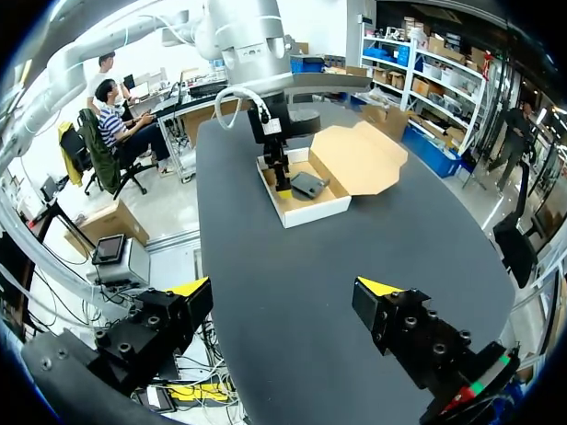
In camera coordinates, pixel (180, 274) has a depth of 38.6 in.
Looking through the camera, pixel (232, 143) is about 23.3 in away.
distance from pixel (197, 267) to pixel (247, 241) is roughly 33.4 in
